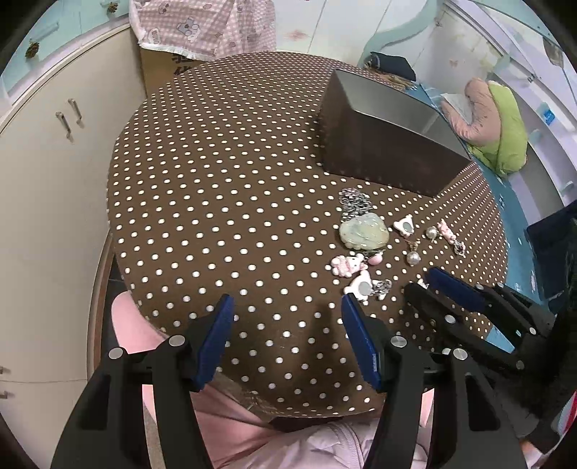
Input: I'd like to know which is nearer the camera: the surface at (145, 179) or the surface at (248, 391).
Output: the surface at (248, 391)
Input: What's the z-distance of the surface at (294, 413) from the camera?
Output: 11 cm
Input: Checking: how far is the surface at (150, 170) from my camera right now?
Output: 16 cm
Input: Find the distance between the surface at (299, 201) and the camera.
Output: 17 cm
